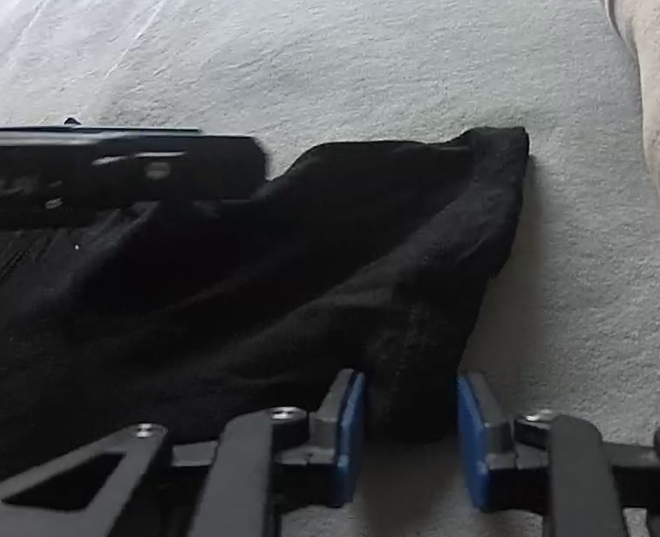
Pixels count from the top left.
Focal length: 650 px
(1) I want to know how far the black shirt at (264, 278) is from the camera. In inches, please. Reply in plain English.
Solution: The distance from the camera to the black shirt at (264, 278) is 6.9in.
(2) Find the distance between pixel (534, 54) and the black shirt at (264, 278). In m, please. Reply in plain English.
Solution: The segment joining pixel (534, 54) and the black shirt at (264, 278) has a length of 0.144m.
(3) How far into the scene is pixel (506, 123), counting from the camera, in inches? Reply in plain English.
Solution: From the lens, pixel (506, 123) is about 8.6in away.
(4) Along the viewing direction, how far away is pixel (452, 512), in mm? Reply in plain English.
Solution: Relative to the camera, pixel (452, 512) sits at a depth of 148mm.
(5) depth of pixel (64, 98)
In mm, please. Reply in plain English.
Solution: Pixel (64, 98) appears at a camera distance of 367mm.
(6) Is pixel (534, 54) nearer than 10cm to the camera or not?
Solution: No.
